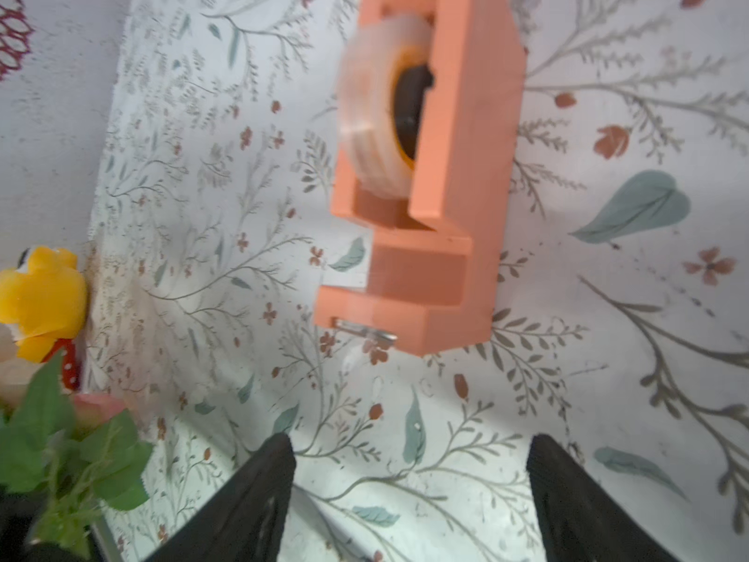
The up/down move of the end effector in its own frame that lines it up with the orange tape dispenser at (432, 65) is 0.098 m up.
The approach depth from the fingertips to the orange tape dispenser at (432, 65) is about 0.042 m.
